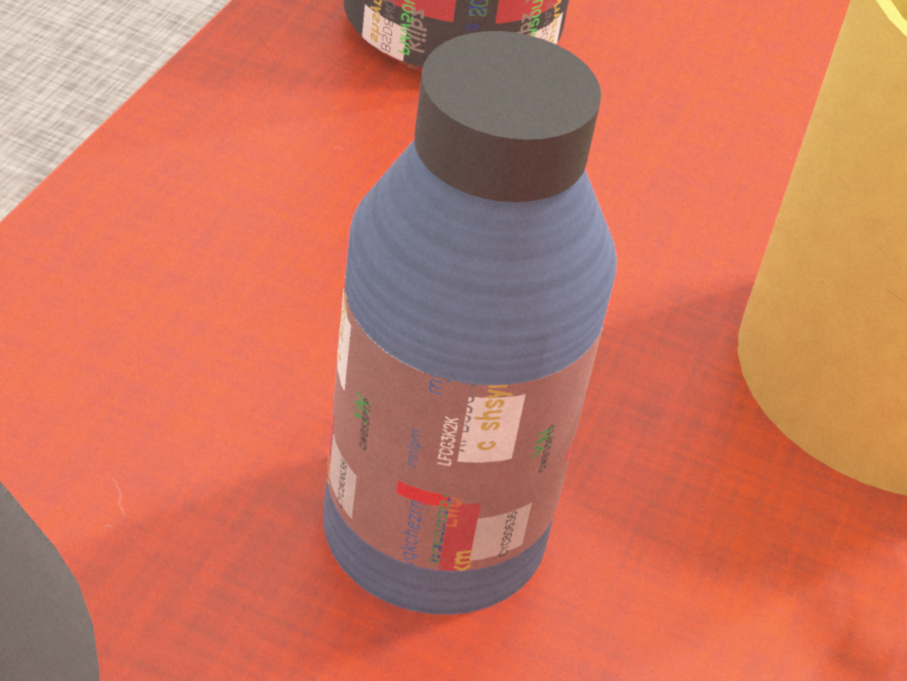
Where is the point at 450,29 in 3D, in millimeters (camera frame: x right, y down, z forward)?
(-1, -86, 441)

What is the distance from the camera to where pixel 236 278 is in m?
0.389

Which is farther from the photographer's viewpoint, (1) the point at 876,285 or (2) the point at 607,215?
(2) the point at 607,215

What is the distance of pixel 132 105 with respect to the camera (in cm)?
43.3

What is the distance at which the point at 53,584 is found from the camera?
0.470 ft

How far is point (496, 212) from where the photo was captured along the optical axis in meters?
0.262

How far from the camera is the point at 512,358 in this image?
27.3 centimetres

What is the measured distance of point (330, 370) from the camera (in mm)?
371

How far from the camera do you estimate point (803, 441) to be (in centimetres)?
36.9

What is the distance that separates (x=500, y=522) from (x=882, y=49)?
0.119 metres

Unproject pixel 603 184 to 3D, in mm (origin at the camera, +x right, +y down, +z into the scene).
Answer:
(41, -42, 432)

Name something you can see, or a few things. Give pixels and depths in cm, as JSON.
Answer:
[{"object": "bottle", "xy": [469, 329], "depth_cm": 26.9}]

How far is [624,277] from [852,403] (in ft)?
0.249

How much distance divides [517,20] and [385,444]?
18.6cm

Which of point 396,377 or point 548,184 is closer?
point 548,184

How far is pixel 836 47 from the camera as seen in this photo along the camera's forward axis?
33.5cm

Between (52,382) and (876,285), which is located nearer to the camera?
(876,285)

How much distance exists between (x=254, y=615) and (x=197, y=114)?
0.544 ft
